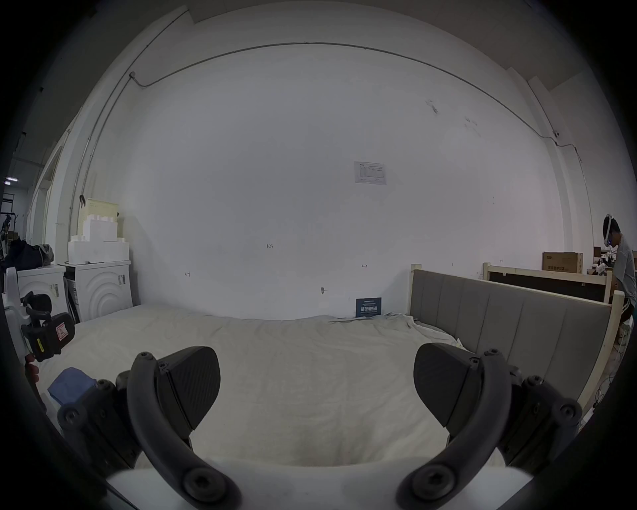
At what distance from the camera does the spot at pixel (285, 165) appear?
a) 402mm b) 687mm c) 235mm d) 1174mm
d)

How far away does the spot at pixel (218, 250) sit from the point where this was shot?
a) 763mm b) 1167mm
b)

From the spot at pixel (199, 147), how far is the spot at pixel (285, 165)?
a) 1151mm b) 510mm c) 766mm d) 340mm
c)

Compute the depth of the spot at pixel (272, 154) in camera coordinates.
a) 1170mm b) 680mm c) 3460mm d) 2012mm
a)

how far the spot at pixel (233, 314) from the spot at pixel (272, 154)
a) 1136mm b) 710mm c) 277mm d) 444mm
a)

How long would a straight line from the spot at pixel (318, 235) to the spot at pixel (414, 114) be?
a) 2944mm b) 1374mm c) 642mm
b)

